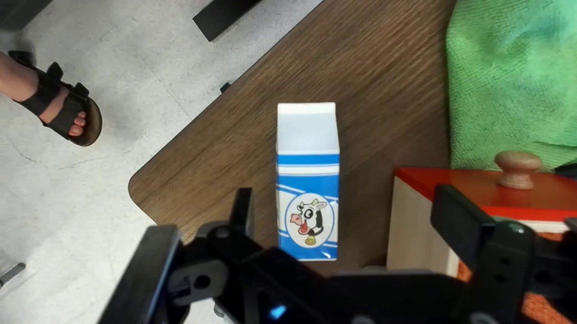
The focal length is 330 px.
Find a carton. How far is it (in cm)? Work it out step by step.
Pixel: (308, 193)
Edges: (276, 182), (339, 182)
Apparent size = 339 - 276 = 63 px
Actual size ≈ 3.9 cm
Distance from the camera = focal length · actual size / apparent size = 330 · 3.9 / 63 = 20.4 cm
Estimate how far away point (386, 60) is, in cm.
23.0
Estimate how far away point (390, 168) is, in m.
0.251
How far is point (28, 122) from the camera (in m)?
0.995
